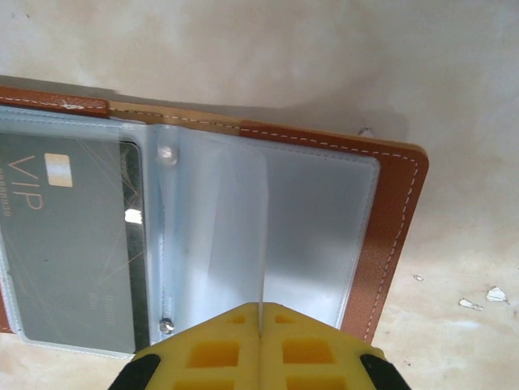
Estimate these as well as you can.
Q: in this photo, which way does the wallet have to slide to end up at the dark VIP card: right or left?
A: Left.
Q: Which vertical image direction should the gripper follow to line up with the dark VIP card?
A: Up.
